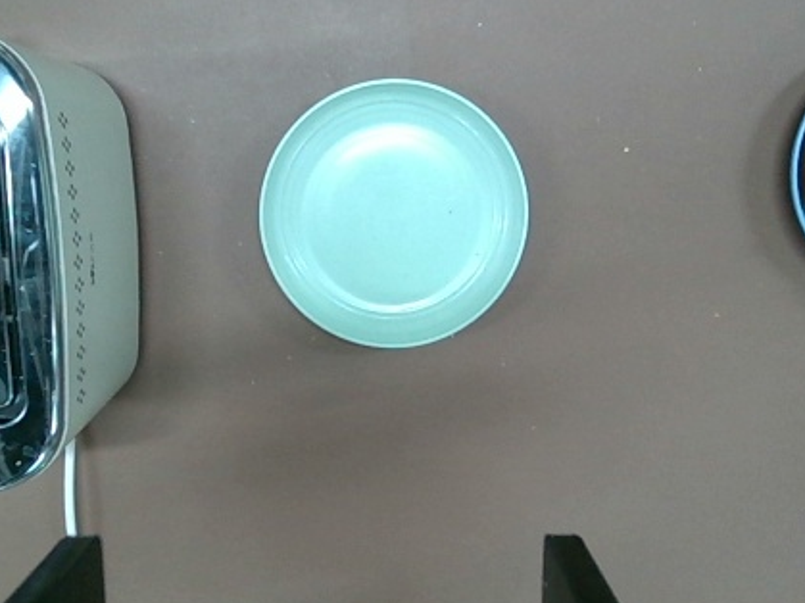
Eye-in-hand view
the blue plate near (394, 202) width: 199mm
